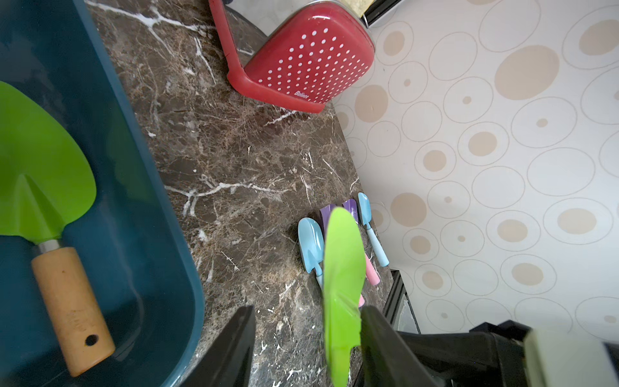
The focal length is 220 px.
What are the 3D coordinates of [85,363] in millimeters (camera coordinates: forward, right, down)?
(140, -144, 104)

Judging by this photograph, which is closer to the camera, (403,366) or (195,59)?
(403,366)

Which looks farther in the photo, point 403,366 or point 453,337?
point 453,337

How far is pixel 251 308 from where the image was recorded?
92 millimetres

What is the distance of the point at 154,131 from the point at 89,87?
0.241 feet

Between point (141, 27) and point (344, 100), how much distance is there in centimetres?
58.2

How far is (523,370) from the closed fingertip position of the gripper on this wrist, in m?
0.15

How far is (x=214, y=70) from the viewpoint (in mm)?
344

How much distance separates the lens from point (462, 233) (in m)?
0.63

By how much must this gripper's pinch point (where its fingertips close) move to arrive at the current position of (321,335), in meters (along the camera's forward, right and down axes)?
(0.276, 0.025, 0.178)

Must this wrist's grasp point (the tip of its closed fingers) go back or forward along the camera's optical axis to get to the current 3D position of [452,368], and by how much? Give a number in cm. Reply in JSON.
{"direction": "forward", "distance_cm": 5.1}

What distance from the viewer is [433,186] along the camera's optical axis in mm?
646

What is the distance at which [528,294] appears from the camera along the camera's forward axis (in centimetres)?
57.6

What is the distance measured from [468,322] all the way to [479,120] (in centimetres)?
56.0

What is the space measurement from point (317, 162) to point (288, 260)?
0.782 feet

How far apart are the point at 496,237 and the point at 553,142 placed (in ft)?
0.81

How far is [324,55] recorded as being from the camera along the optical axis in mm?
346

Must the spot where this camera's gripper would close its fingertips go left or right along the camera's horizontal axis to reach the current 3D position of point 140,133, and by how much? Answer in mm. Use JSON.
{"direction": "left", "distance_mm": 133}

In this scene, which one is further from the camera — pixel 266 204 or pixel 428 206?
pixel 428 206

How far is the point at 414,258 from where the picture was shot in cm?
71.3

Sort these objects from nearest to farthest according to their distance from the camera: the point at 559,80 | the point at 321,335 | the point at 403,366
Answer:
1. the point at 403,366
2. the point at 321,335
3. the point at 559,80

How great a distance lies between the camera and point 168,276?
18.2 centimetres

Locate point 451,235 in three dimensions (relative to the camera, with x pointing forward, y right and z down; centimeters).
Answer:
(64.5, 43.0, 11.7)

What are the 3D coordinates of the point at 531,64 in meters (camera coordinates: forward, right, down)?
(0.493, 0.514, -0.276)

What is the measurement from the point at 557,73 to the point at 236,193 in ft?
2.35

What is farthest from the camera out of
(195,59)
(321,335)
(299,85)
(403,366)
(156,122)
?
(299,85)

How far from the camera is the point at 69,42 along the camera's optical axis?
17.5 cm
